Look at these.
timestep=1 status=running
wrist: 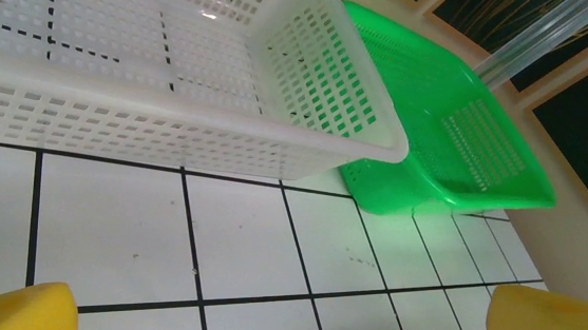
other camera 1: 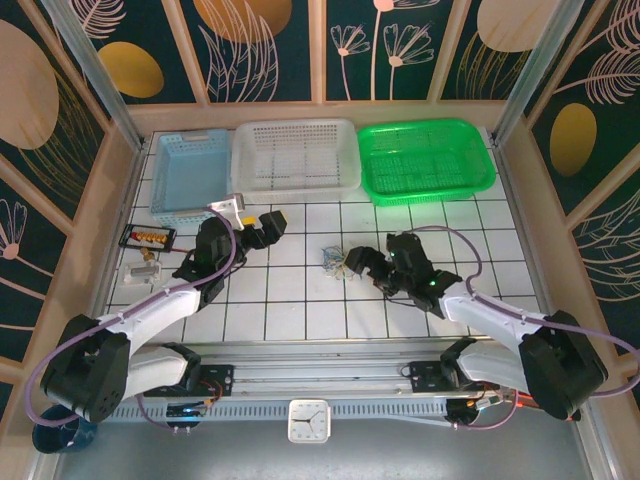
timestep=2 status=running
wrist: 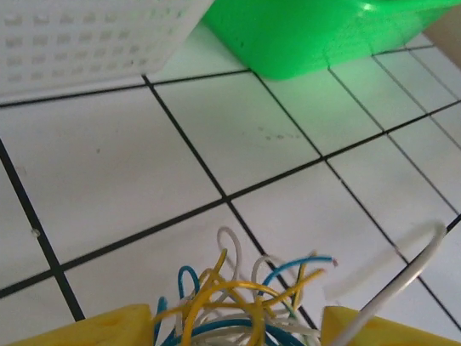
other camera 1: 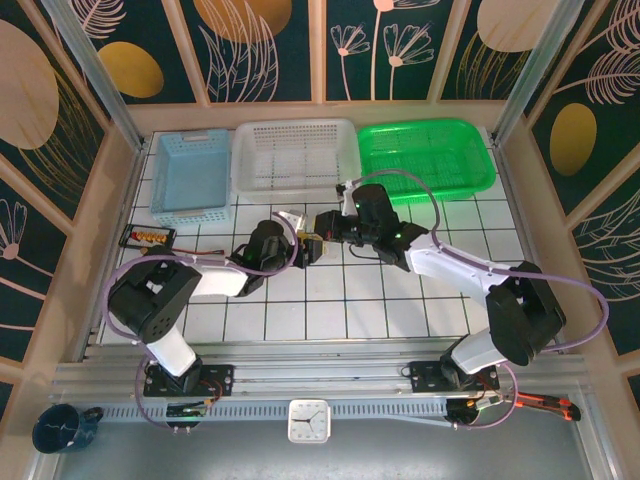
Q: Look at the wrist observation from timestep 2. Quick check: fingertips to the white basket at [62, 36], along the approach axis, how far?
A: 4.1 inches.
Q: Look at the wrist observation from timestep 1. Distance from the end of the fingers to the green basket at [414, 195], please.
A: 12.4 inches.
